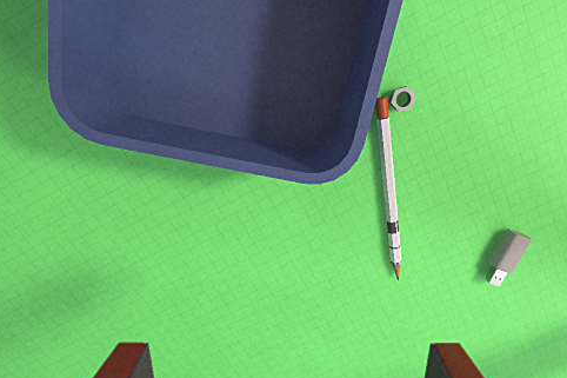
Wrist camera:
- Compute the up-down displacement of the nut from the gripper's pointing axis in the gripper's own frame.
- Up: 5.9cm.
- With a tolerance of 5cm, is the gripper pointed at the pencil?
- No.
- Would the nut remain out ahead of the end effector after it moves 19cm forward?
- No.
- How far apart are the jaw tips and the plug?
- Around 20.2cm.
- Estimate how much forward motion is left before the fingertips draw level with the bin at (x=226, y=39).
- Around 14.4cm.
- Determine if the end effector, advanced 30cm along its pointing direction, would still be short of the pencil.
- No.
